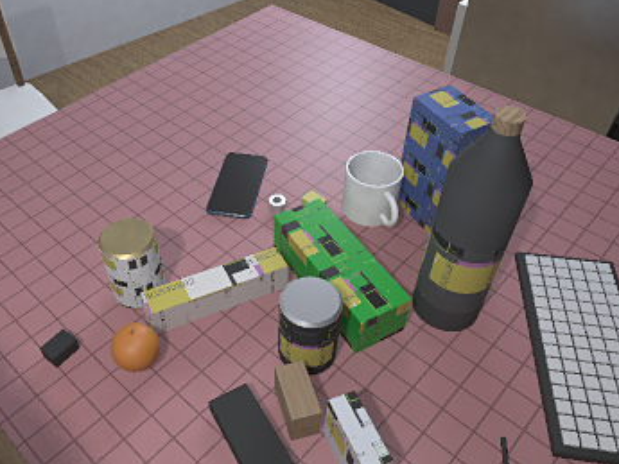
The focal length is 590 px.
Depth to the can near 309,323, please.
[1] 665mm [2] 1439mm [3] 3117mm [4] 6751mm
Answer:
1
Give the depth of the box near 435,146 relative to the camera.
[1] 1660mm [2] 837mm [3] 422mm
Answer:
2
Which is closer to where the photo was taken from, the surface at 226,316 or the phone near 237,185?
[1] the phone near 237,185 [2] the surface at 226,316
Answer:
2
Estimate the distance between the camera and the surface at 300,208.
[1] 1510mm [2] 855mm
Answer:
2
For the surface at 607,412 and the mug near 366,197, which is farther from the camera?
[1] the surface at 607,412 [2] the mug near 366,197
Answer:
2
